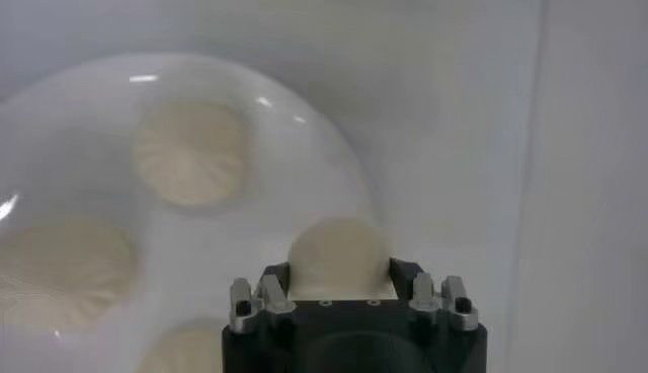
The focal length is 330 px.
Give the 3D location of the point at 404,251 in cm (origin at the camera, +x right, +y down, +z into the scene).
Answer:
(7.6, 5.8, 32.5)

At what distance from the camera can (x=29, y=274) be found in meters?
0.22

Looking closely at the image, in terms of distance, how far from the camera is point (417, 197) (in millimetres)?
328

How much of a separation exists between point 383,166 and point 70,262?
0.837 feet

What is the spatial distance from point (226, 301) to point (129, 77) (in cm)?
17.7

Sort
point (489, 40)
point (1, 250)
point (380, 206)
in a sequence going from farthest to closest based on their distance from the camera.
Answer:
point (489, 40) > point (380, 206) > point (1, 250)

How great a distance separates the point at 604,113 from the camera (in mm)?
360

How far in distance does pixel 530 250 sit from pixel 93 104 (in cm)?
43.3

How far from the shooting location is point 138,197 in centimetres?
23.9

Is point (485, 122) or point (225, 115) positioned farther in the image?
point (485, 122)

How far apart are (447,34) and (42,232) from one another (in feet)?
1.24

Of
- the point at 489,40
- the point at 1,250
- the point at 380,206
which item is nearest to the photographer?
the point at 1,250

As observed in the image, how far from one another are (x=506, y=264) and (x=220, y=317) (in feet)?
1.01

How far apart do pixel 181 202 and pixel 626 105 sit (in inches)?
17.90

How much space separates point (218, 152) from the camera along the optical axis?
0.835 ft

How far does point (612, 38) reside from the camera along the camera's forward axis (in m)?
0.35

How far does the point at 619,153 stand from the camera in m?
0.37

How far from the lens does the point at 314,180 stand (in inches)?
10.88

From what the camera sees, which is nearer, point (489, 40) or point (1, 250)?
point (1, 250)

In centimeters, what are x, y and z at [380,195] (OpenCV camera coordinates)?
(5.0, 0.2, 31.3)

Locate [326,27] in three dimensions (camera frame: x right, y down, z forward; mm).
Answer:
(0, -143, 289)

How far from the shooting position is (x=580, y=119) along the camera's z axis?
1.199 ft
